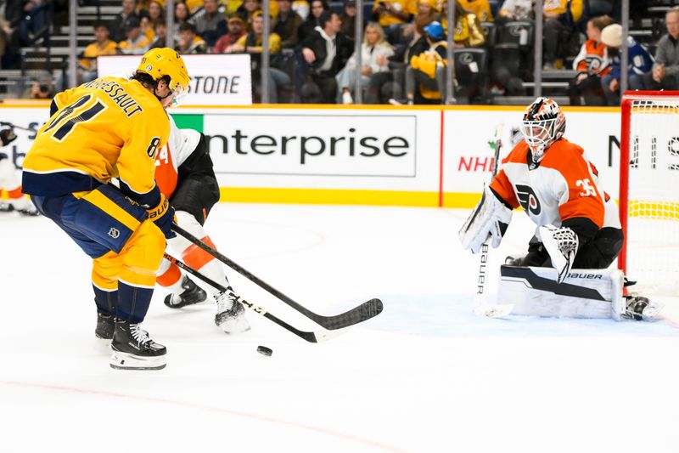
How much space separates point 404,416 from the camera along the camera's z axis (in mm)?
5375

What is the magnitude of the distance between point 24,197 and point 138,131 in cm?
864

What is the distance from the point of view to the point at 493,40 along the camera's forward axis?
1606cm

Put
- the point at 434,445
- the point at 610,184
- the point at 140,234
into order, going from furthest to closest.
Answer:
the point at 610,184, the point at 140,234, the point at 434,445

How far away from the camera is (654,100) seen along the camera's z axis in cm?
891

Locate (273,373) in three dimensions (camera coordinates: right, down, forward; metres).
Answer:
(-0.21, 0.47, 6.27)

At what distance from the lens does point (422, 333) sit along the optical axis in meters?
7.41

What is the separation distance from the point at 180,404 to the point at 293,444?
772mm

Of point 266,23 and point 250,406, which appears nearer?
point 250,406

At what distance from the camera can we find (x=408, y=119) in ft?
52.6

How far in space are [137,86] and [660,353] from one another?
81.7 inches

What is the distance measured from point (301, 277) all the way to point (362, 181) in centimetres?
648

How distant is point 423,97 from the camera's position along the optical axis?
53.1 ft

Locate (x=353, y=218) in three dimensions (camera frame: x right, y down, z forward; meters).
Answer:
(0.10, -0.06, 14.55)

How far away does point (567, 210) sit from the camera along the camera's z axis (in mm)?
7988

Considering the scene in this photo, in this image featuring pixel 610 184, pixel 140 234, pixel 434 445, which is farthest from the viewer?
pixel 610 184

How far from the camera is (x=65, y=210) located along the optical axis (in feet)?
20.4

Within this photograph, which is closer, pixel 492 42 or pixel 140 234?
pixel 140 234

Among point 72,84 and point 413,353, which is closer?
point 413,353

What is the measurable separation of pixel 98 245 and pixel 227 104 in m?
10.4

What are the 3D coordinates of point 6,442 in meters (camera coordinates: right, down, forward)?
(-0.83, 0.54, 4.86)

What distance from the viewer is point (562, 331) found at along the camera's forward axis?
7.47 meters

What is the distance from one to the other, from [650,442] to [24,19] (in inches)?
603
